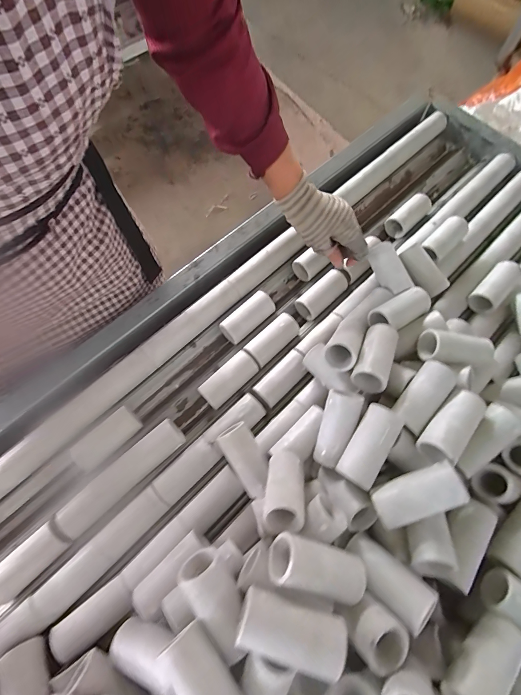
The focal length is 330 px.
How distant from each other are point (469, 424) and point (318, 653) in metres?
0.25

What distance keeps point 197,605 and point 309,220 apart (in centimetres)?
43.9

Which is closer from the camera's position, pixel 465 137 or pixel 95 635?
pixel 95 635

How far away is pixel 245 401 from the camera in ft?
1.46

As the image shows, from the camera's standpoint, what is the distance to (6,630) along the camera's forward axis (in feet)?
1.15

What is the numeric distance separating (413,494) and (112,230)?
44.9cm

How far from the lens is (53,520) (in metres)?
0.39

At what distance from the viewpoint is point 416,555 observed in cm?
32.3

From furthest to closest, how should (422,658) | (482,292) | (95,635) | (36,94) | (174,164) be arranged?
(174,164), (482,292), (95,635), (422,658), (36,94)

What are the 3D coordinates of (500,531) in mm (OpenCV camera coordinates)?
(261, 200, 360)

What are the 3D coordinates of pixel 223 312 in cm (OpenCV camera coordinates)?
(-5.5, -5.3, 50.1)

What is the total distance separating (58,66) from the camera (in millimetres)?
176

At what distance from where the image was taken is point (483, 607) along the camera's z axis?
1.083 feet

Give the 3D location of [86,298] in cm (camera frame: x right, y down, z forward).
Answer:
(-23.3, -6.5, 44.3)

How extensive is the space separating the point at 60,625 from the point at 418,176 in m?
0.84

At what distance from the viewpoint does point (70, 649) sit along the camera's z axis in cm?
34.0

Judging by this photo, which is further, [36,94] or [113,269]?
[113,269]

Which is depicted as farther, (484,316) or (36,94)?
(484,316)

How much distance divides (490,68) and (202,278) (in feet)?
4.64

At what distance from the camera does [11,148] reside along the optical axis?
0.19 meters

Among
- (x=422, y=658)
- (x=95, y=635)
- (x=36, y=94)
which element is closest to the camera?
(x=36, y=94)

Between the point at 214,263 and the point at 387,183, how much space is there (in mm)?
358

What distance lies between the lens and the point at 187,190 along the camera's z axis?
1.43 m
